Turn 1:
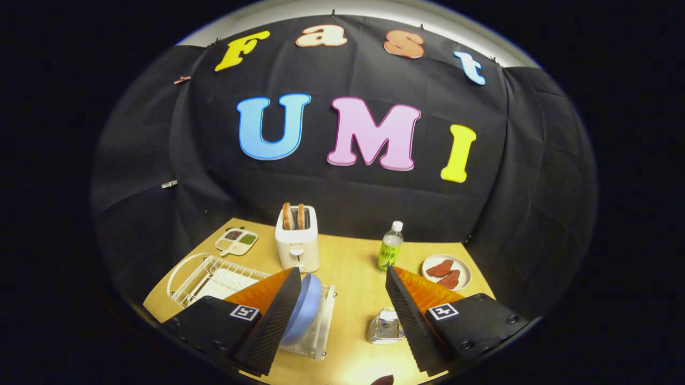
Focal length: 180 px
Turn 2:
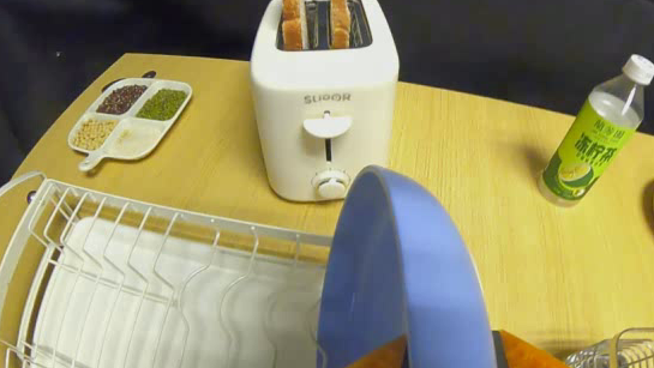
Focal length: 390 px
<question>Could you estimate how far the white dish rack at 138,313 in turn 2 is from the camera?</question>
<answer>about 29.8 centimetres</answer>
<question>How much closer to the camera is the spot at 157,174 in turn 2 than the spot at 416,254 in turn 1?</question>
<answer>18.9 centimetres</answer>
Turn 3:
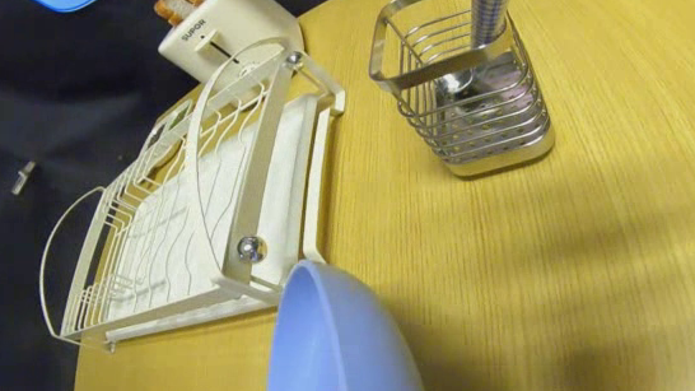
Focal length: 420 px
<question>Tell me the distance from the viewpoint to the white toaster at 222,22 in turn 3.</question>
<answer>about 42.0 centimetres</answer>
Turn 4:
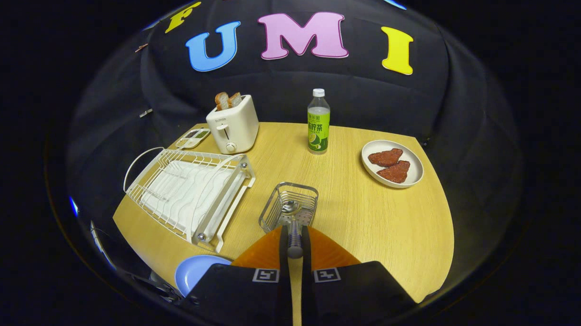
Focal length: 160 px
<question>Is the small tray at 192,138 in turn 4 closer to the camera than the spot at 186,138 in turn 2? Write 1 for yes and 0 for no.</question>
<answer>0</answer>
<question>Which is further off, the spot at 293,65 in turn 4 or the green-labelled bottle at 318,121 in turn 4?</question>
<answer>the spot at 293,65 in turn 4</answer>
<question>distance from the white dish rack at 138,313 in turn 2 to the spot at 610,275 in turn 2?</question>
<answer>about 45.5 centimetres</answer>
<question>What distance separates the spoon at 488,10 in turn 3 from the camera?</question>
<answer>about 12.0 centimetres</answer>
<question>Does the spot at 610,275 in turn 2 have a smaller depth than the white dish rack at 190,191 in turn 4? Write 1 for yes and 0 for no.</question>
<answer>1</answer>
